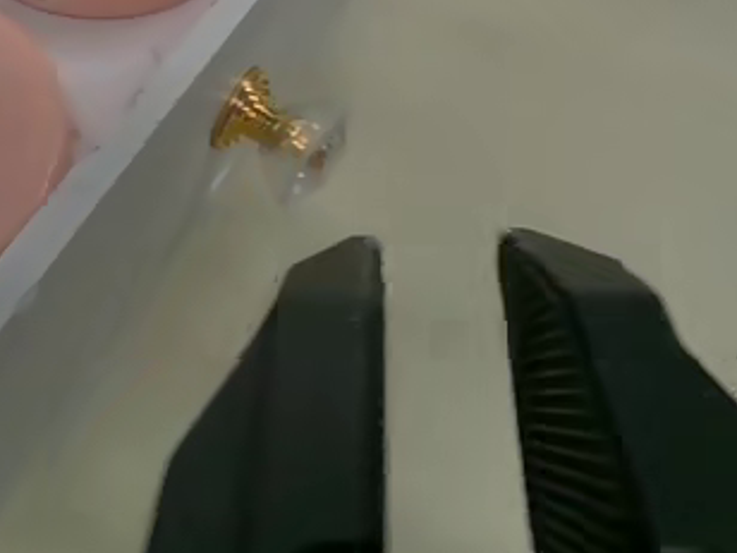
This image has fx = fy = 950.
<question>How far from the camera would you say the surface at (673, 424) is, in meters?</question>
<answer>0.067 m</answer>
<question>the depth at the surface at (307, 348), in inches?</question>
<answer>2.9 in</answer>
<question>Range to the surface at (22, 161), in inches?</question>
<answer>5.1 in</answer>
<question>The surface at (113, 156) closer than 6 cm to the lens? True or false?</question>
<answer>False</answer>
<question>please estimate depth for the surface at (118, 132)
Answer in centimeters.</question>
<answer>11.7 cm</answer>
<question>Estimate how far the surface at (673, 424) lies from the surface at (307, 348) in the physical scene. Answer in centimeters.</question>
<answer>2.7 cm</answer>
